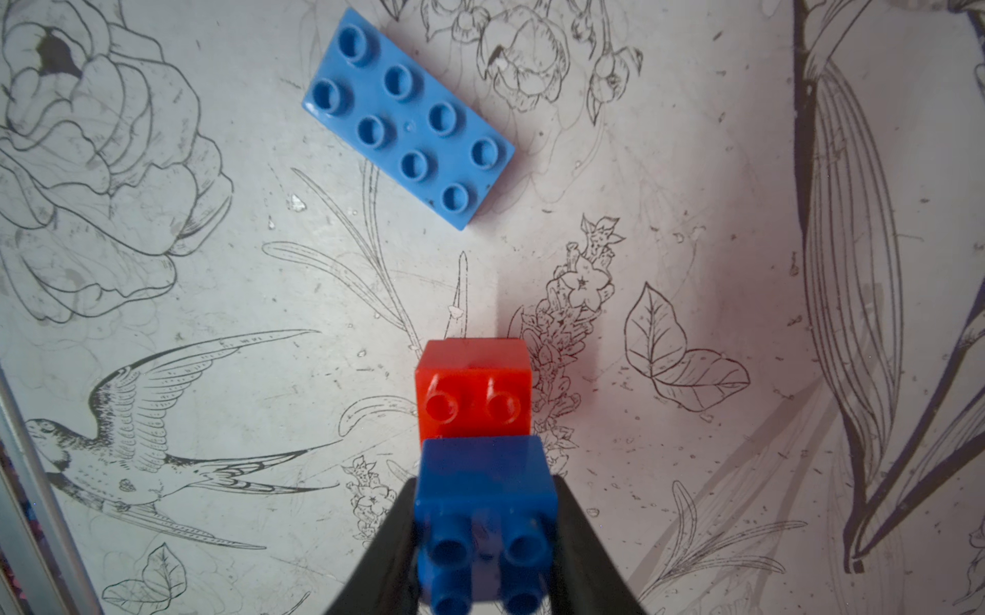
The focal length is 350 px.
Need to align with the blue lego brick near (374, 97): what's my horizontal and vertical correction? I need it in inches. Left: 1.4 in / up: 3.7 in.
Along the gripper's forward direction, how far do the fingertips have left to the blue lego brick near (374, 97)? I need it in inches. 2.4 in.
